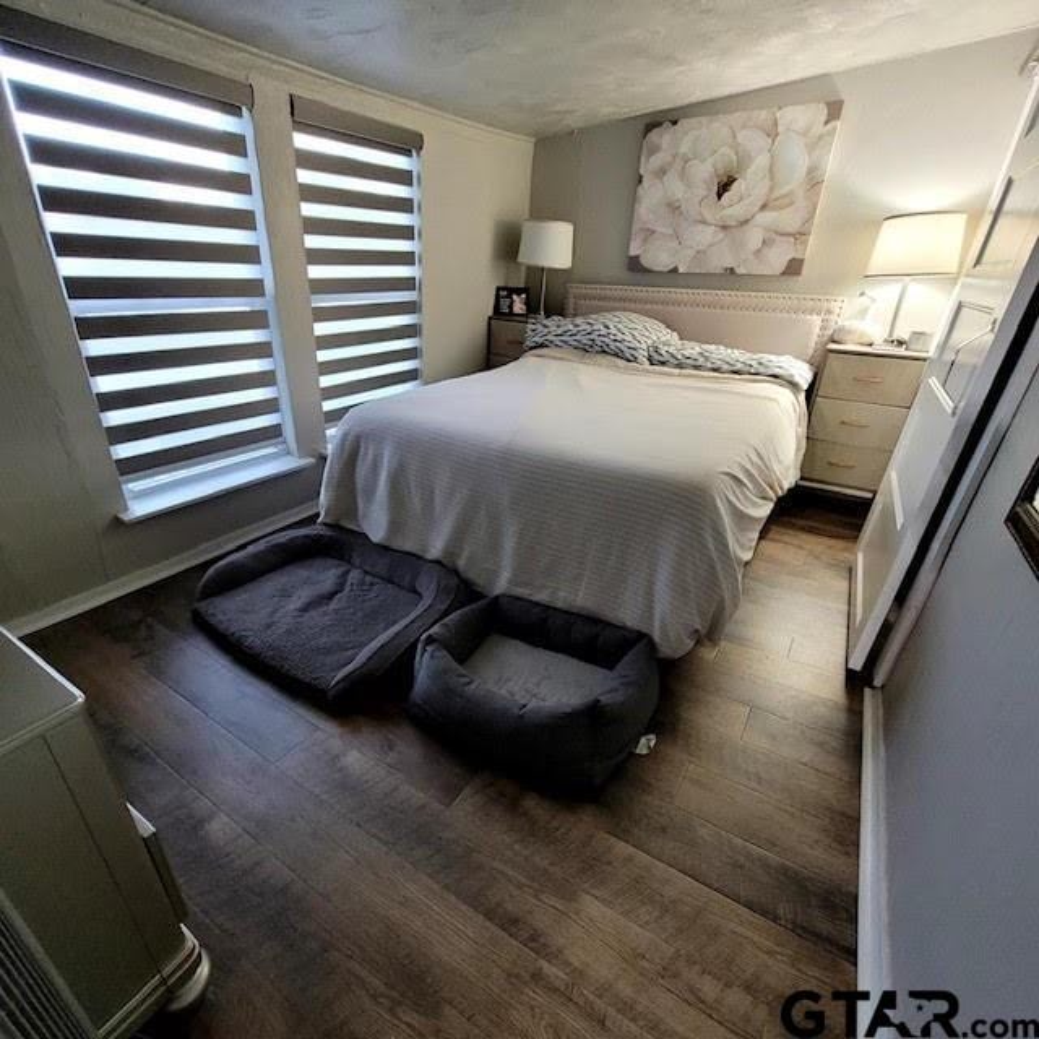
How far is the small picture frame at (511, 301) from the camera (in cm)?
371.9
